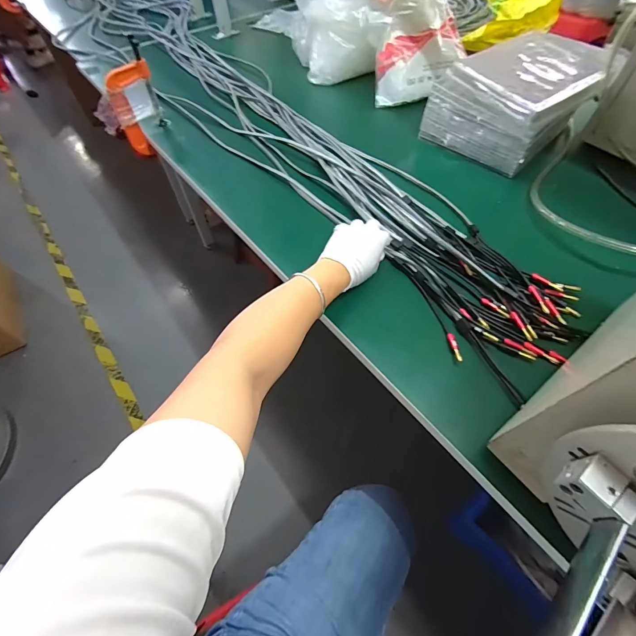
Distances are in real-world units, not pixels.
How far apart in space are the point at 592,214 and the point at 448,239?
361 millimetres

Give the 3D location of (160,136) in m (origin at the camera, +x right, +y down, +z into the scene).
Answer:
(-0.360, -0.413, 0.764)

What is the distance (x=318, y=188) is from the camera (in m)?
0.624

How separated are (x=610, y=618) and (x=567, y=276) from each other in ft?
1.427

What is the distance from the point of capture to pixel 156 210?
1682mm

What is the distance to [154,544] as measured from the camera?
16.3 centimetres

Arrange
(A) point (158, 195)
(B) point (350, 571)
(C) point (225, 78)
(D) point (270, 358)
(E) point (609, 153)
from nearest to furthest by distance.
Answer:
(D) point (270, 358), (B) point (350, 571), (E) point (609, 153), (C) point (225, 78), (A) point (158, 195)

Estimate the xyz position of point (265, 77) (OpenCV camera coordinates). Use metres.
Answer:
(-0.136, -0.619, 0.860)

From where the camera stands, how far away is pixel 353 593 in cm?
47.2

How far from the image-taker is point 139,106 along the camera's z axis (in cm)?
71.7

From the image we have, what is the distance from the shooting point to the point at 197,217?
1.480 metres

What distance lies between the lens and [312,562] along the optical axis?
48.9cm

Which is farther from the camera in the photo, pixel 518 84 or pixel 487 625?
pixel 487 625

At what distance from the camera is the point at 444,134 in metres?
0.691

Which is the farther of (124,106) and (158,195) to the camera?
(158,195)

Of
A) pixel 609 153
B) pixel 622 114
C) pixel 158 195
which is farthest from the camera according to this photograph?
pixel 158 195

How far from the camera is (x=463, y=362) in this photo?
430mm

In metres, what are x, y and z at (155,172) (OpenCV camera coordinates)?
(-0.822, -0.739, 1.702)

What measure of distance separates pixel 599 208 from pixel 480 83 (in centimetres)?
33.1

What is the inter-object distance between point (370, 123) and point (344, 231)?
501 millimetres

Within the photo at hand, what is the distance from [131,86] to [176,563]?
2.782 ft

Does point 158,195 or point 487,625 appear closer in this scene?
point 487,625

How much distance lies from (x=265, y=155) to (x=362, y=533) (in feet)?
2.349
